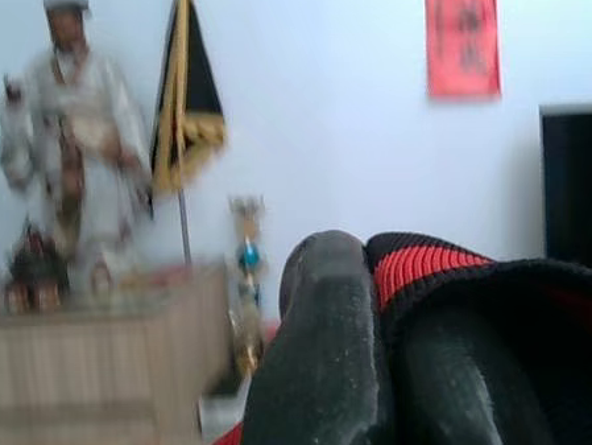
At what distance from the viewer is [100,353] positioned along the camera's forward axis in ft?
3.047

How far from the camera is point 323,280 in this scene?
0.067m

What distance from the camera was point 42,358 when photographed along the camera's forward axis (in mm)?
936

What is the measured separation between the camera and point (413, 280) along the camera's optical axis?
0.066 meters

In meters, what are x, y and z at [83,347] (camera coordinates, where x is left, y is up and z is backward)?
(0.358, -0.212, -0.930)

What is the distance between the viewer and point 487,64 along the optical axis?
1.345 meters

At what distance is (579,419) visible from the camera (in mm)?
65

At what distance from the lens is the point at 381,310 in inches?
2.52

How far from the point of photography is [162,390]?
1026mm

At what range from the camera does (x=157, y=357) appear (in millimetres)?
998
